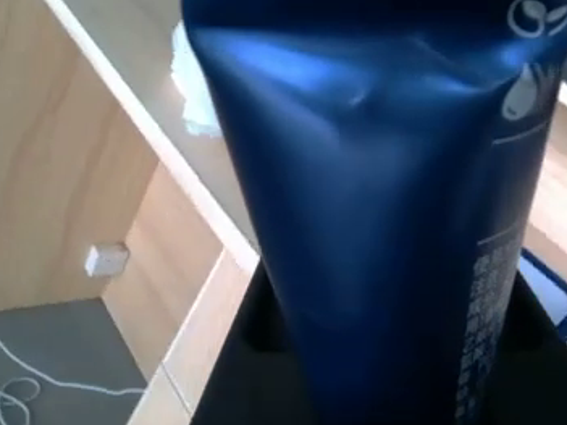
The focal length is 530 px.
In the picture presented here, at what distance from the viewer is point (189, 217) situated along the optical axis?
1249mm

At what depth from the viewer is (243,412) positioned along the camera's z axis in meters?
0.07

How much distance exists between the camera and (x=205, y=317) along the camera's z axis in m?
0.37

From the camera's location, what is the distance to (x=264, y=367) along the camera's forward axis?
0.08 m

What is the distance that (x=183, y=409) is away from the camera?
0.39 metres

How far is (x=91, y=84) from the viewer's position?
3.690 feet
